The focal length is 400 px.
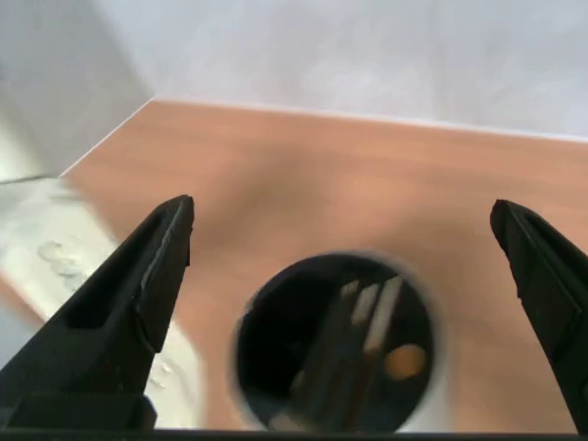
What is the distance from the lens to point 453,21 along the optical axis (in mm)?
585

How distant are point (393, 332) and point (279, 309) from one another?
0.09m

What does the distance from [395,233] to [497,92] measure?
11.74 inches

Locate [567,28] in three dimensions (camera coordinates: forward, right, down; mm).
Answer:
(518, 371, -260)

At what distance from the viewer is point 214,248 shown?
66.5cm

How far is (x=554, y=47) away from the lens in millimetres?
542

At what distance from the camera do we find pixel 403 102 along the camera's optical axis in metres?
0.74

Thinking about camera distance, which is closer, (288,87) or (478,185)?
(478,185)

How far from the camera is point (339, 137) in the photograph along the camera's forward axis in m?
0.78

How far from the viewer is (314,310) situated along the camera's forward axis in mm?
301

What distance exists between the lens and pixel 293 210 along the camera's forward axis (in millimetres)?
674

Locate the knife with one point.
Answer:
[25,245]

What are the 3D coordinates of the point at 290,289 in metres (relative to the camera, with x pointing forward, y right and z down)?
(0.315, -0.002, 0.054)

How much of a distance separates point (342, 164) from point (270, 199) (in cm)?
14.4

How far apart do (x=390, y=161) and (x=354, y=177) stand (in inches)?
2.72

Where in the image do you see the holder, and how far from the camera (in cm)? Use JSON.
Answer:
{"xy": [336, 349], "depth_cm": 26.7}

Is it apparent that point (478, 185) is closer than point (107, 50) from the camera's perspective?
Yes

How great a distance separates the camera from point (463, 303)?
477 millimetres
